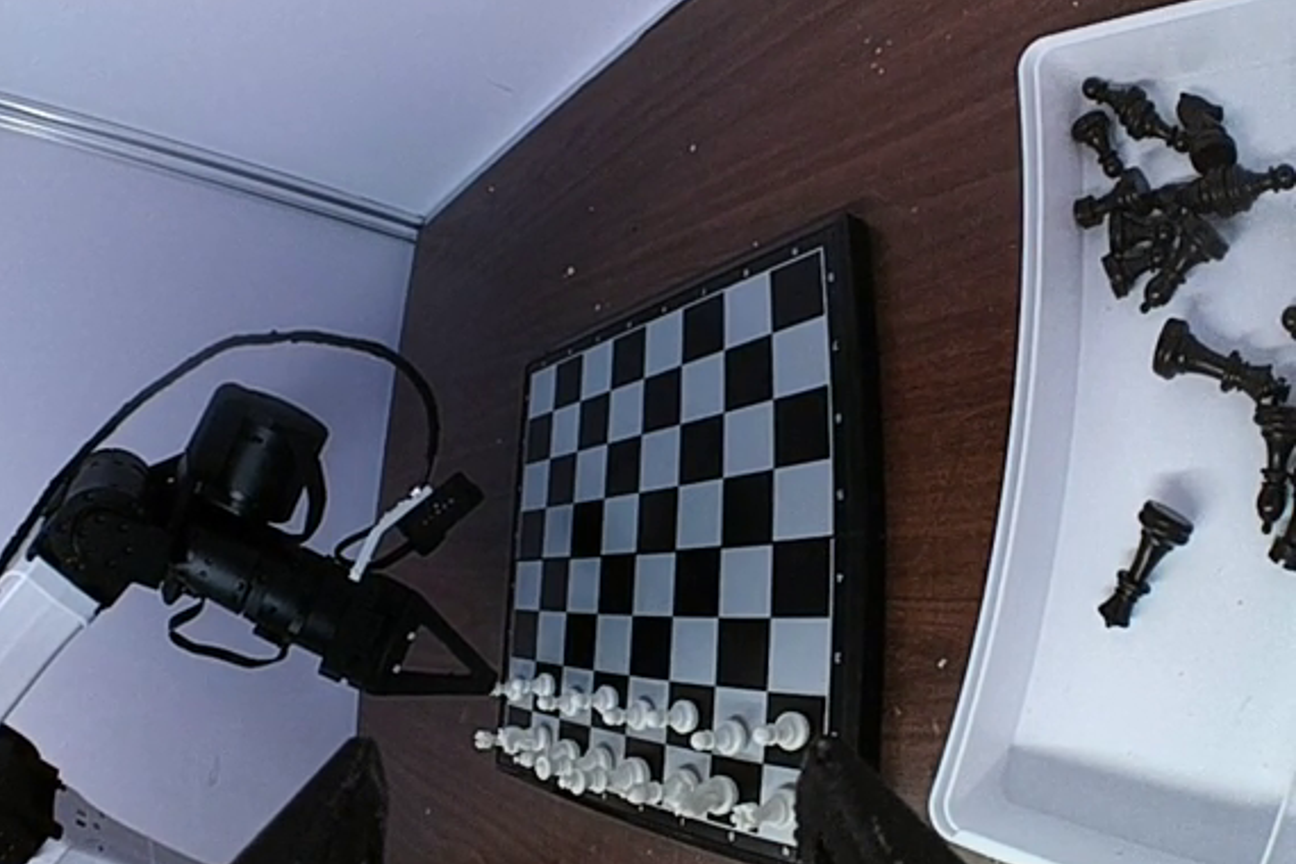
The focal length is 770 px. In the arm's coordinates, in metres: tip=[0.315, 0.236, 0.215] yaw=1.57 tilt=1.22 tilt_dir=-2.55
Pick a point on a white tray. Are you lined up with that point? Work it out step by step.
White tray: at (1122, 760)
Where the gripper would land if it went straight down: (1118, 695)
Offset right in the picture ≈ -0.002 m
Offset up in the picture ≈ -0.022 m
Picture right, in the arm's axes = (cos(yaw), sin(yaw)) = (cos(1.57), sin(1.57)) = (0.001, 1.000)
Picture up, in the arm's axes = (-sin(yaw), cos(yaw)) = (-1.000, 0.001)
Move = offset right × picture right + offset up × picture up = -0.002 × (0.001, 1.000) + (-0.022) × (-1.000, 0.001) = (0.022, -0.002) m
Goal = tip + move = (0.315, 0.236) + (0.022, -0.002) = (0.337, 0.234) m
Length of the move = √(0.022² + (-0.002)²) = 0.022 m
Lined up (within 0.02 m)? 0.022 ≥ 0.02, so no
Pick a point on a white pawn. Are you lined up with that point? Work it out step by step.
White pawn: at (787, 733)
Where the gripper would land if it went straight down: (1118, 695)
Offset right in the picture ≈ -0.131 m
Offset up in the picture ≈ 0.005 m (measured in the arm's xy plane; from this camera angle, the point appears below the landing spot)
Picture right, in the arm's axes = (cos(yaw), sin(yaw)) = (cos(1.57), sin(1.57)) = (0.001, 1.000)
Picture up, in the arm's axes = (-sin(yaw), cos(yaw)) = (-1.000, 0.001)
Move = offset right × picture right + offset up × picture up = -0.131 × (0.001, 1.000) + 0.005 × (-1.000, 0.001) = (-0.005, -0.131) m
Goal = tip + move = (0.315, 0.236) + (-0.005, -0.131) = (0.310, 0.105) m
Length of the move = √((-0.005)² + (-0.131)²) = 0.131 m
Lined up (within 0.02 m)? 0.131 ≥ 0.02, so no
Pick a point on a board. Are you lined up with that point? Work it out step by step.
Board: at (696, 551)
Where the gripper would land if it went straight down: (1118, 695)
Offset right in the picture ≈ -0.179 m
Offset up in the picture ≈ 0.094 m
Picture right, in the arm's axes = (cos(yaw), sin(yaw)) = (cos(1.57), sin(1.57)) = (0.001, 1.000)
Picture up, in the arm's axes = (-sin(yaw), cos(yaw)) = (-1.000, 0.001)
Move = offset right × picture right + offset up × picture up = -0.179 × (0.001, 1.000) + 0.094 × (-1.000, 0.001) = (-0.094, -0.179) m
Goal = tip + move = (0.315, 0.236) + (-0.094, -0.179) = (0.221, 0.057) m
Length of the move = √((-0.094)² + (-0.179)²) = 0.202 m
Lined up (within 0.02 m)? 0.202 ≥ 0.02, so no
